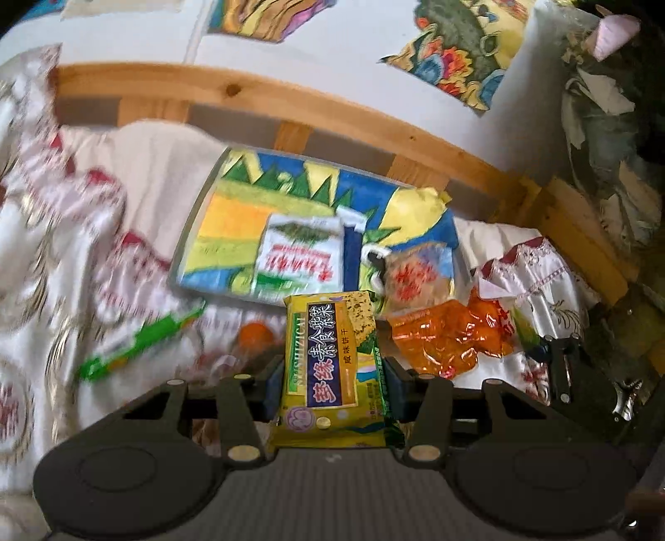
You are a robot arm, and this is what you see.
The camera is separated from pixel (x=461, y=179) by 500 mm.
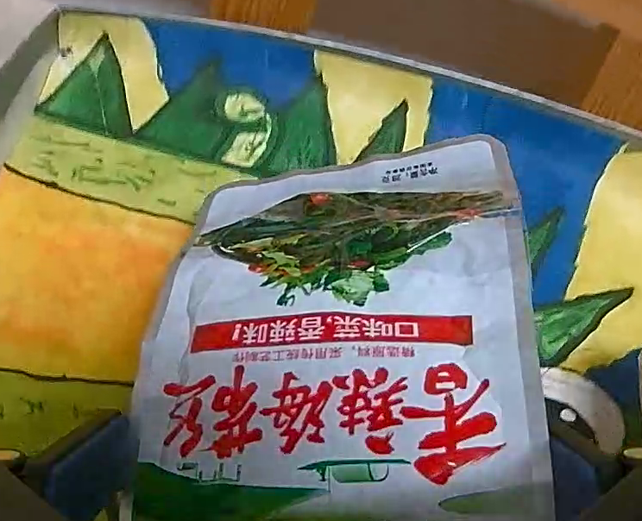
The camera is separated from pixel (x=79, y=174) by 239 mm.
